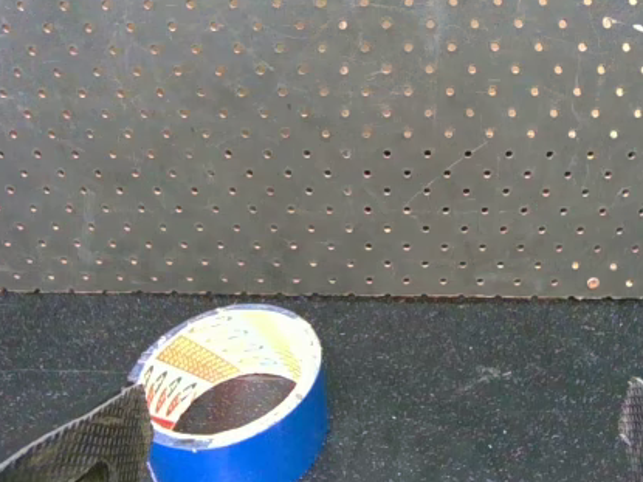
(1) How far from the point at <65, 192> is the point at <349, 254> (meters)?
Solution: 0.198
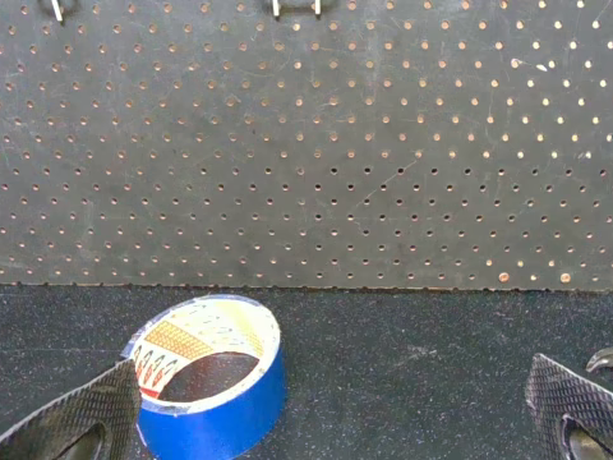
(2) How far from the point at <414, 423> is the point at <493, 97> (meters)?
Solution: 0.227
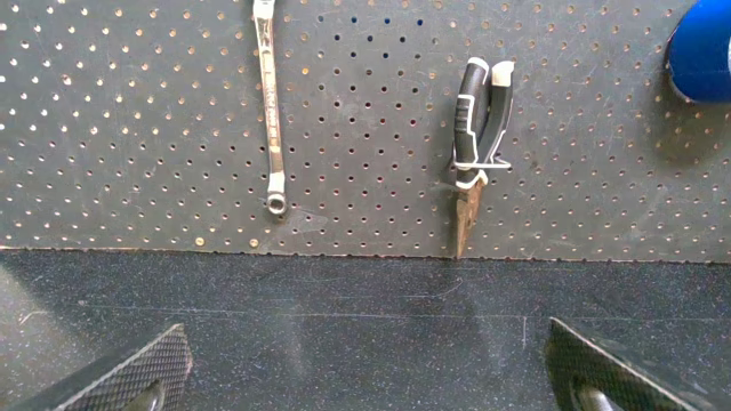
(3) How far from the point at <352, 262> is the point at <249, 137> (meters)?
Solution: 0.148
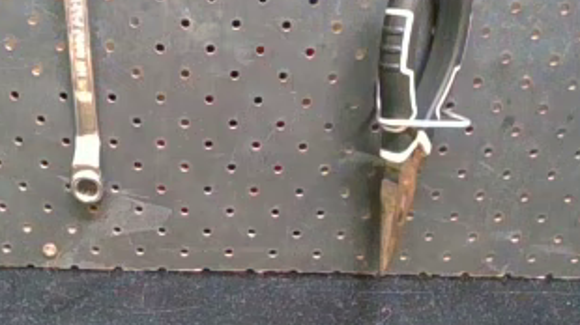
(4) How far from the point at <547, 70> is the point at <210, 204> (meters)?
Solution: 0.195
